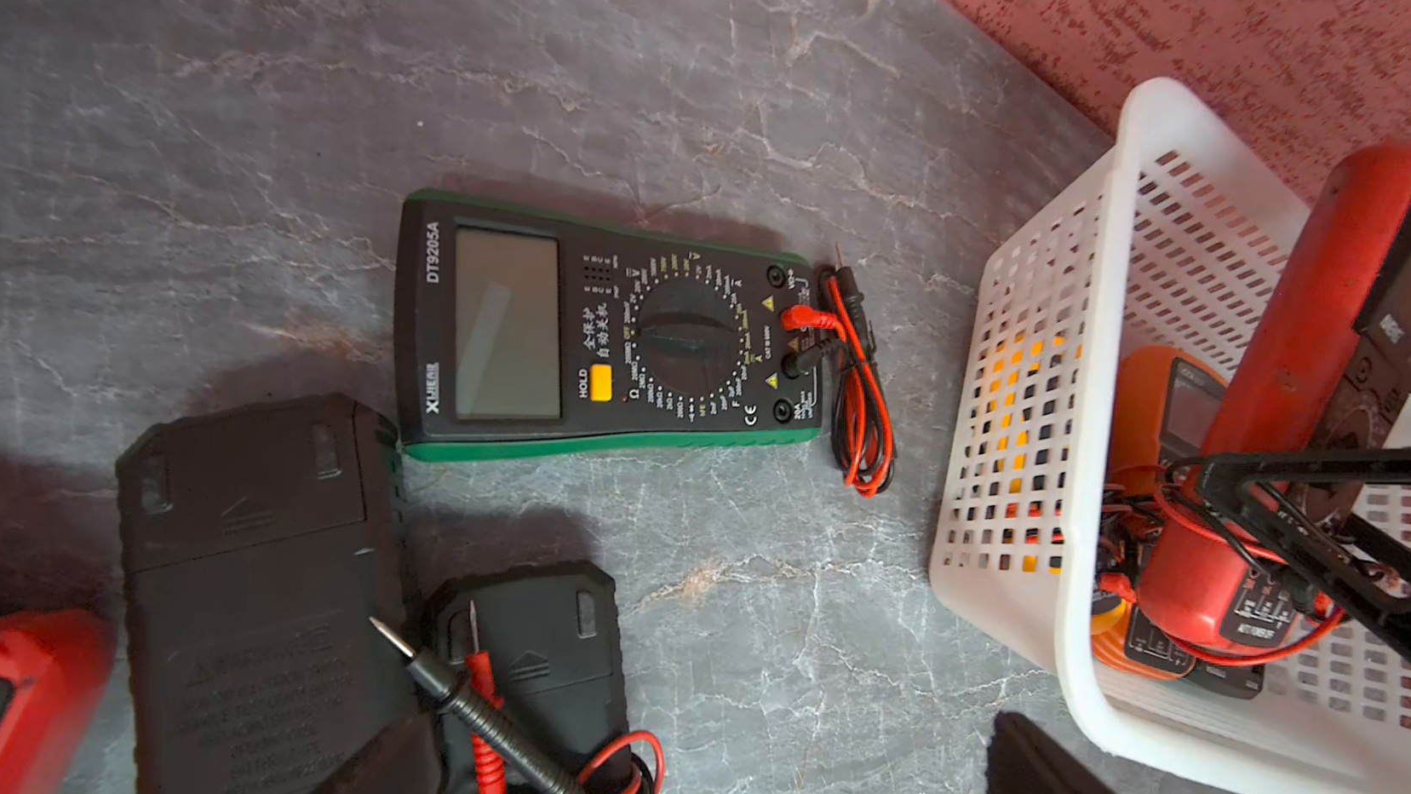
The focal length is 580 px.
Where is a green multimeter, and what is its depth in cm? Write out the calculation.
Pixel: (578, 333)
Opposite edges: (395, 327), (785, 309)
Span in pixels = sqrt((785 - 395)^2 + (327 - 309)^2) = 390 px
Actual span: about 14.9 cm
Depth = focal length * actual span / span in pixels = 580 * 14.9 / 390 = 22.2 cm
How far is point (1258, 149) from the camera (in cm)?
43.2
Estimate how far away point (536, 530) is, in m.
0.223
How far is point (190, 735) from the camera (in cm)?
14.1
